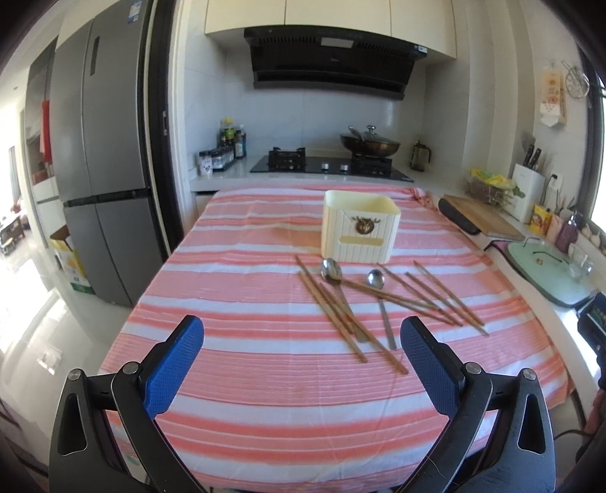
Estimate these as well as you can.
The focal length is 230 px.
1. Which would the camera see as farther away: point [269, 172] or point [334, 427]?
point [269, 172]
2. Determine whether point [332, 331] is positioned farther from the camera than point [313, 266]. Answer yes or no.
no
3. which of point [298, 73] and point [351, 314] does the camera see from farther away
point [298, 73]
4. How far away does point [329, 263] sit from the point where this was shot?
about 47.8 centimetres
